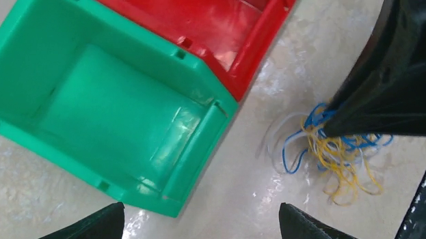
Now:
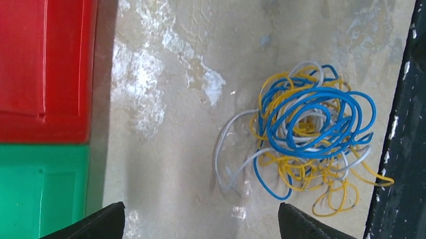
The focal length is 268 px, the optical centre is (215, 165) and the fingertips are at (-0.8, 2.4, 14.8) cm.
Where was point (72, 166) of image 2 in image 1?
[228, 111]
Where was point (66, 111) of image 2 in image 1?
[242, 79]
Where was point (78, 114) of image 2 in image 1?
[244, 86]
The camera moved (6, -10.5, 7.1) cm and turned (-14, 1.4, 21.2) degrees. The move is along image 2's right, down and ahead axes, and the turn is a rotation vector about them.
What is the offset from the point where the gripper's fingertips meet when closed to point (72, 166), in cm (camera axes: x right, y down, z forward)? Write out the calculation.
In image 1: (228, 111)
Lens distortion: small
With the camera's turn undone = (228, 111) rotated by (14, -1.4, -21.2) degrees = (188, 39)
Shift in y = 39 - 166 = -127 px
Pixels from centre = 39 - 165 = -126 px
Depth = (focal length * move down - pixels from centre * move ahead) / shift = (268 * (-10.5) - (-126) * 7.1) / (-127) = (-2814 - (-894.6)) / (-127) = -1919.4 / (-127) = 15.1 cm
Right of the camera = (x - centre x) * depth / focal length = (72 - 215) * 15.1 / 268 = -8.1 cm
Down from the camera = (y - centre y) * depth / focal length = (166 - 165) * 15.1 / 268 = 0.1 cm
From the fingertips = (right, down, depth) - fingertips = (-8.1, 0.1, 15.1) - (-0.8, 2.4, 14.8) = (-7.3, -2.3, 0.3) cm
Between the fingers? no
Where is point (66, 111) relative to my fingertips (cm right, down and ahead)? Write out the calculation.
In image 1: (242, 79)
Lens distortion: small
With the camera's turn undone = (242, 79) rotated by (14, -1.4, -21.2) degrees = (188, -3)
Shift in x = 188 - 66 = 122 px
Pixels from centre = 188 - 215 = -27 px
Depth = (focal length * move right - pixels from centre * move ahead) / shift = (268 * 6 - (-27) * 7.1) / 122 = (1608 - (-191.7)) / 122 = 1799.7 / 122 = 14.8 cm
Right of the camera = (x - centre x) * depth / focal length = (66 - 215) * 14.8 / 268 = -8.2 cm
Down from the camera = (y - centre y) * depth / focal length = (111 - 165) * 14.8 / 268 = -3.0 cm
From the fingertips = (right, down, depth) - fingertips = (-8.2, -3.0, 14.8) - (-0.8, 2.4, 14.8) = (-7.4, -5.4, 0.0) cm
Between the fingers? no
